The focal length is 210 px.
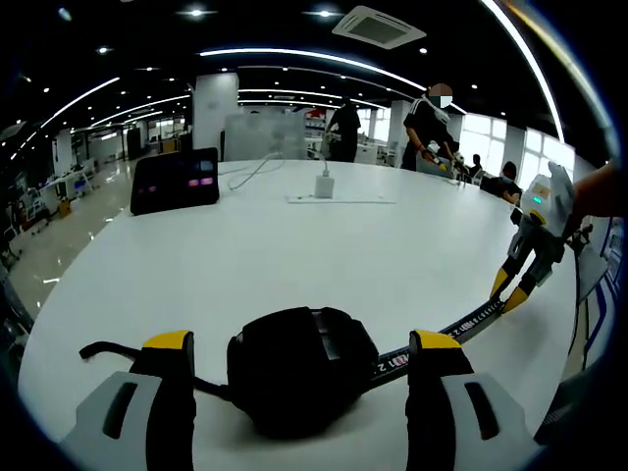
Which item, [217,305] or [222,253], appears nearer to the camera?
[217,305]

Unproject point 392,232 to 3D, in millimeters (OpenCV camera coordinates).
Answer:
(162, -14, 378)

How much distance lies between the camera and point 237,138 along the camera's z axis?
99.1cm

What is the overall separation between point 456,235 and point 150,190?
0.733 meters

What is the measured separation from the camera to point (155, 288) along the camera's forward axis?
0.194m

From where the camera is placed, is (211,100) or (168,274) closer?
(168,274)

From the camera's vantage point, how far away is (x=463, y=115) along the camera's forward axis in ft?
13.053

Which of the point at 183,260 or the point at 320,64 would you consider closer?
the point at 183,260

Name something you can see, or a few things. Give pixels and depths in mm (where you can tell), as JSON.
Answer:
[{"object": "table", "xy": [294, 250], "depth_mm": 296}, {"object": "case", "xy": [302, 368]}]

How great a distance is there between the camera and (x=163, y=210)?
1.270 ft

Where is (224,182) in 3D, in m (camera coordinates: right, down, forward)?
(-0.263, -0.179, 0.596)

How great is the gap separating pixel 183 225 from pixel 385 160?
5.850m

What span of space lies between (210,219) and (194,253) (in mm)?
118

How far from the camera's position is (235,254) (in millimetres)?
274

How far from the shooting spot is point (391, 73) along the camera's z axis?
124.50 inches

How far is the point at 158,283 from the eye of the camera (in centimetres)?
20.4

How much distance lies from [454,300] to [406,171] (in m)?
1.180

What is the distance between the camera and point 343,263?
28.0 cm
